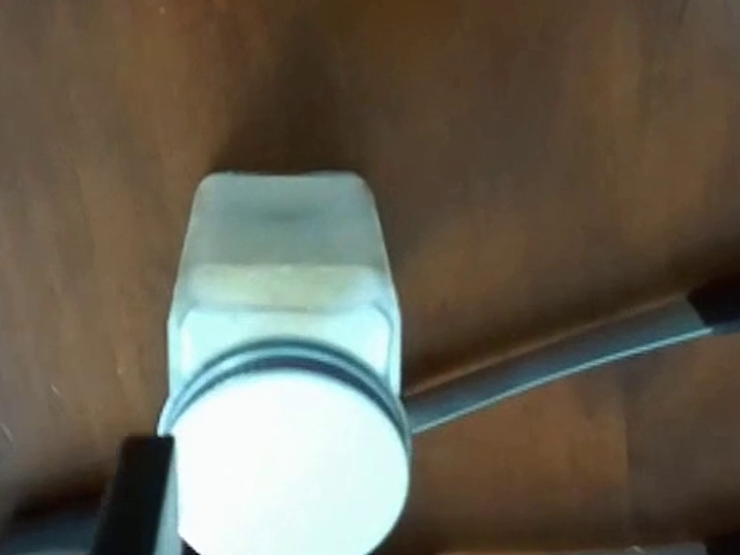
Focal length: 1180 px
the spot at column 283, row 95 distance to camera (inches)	10.9
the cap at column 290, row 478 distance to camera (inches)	7.7
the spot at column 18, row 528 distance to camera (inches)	12.5
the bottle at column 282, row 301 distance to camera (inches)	8.3
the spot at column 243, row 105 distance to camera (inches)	10.9
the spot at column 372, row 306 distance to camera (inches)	8.4
